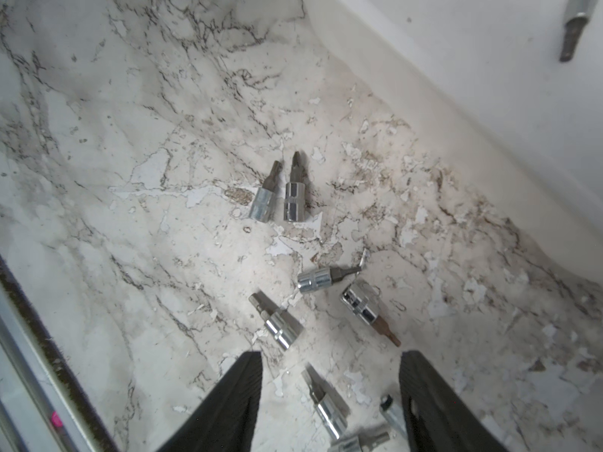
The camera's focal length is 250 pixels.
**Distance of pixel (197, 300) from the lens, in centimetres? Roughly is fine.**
16 centimetres

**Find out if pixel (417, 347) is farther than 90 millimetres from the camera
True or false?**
true

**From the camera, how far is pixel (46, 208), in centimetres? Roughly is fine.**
19 centimetres

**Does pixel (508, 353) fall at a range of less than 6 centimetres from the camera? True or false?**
false

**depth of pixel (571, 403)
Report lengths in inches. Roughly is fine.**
4 inches

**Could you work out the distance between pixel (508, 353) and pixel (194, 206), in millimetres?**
188 millimetres

